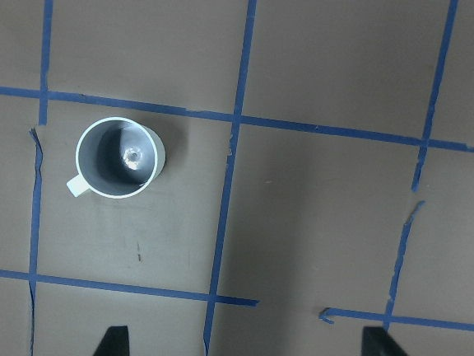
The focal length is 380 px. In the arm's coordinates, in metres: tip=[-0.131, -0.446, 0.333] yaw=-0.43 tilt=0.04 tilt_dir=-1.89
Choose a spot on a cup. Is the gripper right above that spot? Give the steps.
Cup: pixel (120, 154)
Spot straight below the gripper: (221, 205)
Offset right in the picture ≈ -0.128 m
Offset up in the picture ≈ 0.067 m
Picture right, in the arm's axes = (cos(yaw), sin(yaw)) = (cos(-0.43), sin(-0.43)) = (0.909, -0.417)
Picture up, in the arm's axes = (-sin(yaw), cos(yaw)) = (0.417, 0.909)
Move = offset right * picture right + offset up * picture up = -0.128 * (0.909, -0.417) + 0.067 * (0.417, 0.909) = (-0.088, 0.114) m
Target = tip + move = (-0.131, -0.446) + (-0.088, 0.114) = (-0.219, -0.332) m
Length of the move = sqrt((-0.088)^2 + 0.114^2) = 0.144 m
Lined up (within 0.02 m)? 0.144 >= 0.02, so no
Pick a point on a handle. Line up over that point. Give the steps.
Handle: pixel (76, 189)
Spot straight below the gripper: (221, 205)
Offset right in the picture ≈ -0.182 m
Offset up in the picture ≈ 0.023 m
Picture right, in the arm's axes = (cos(yaw), sin(yaw)) = (cos(-0.43), sin(-0.43)) = (0.909, -0.417)
Picture up, in the arm's axes = (-sin(yaw), cos(yaw)) = (0.417, 0.909)
Move = offset right * picture right + offset up * picture up = -0.182 * (0.909, -0.417) + 0.023 * (0.417, 0.909) = (-0.156, 0.097) m
Target = tip + move = (-0.131, -0.446) + (-0.156, 0.097) = (-0.287, -0.349) m
Length of the move = sqrt((-0.156)^2 + 0.097^2) = 0.184 m
Already lined up (within 0.02 m)? 0.184 >= 0.02, so no
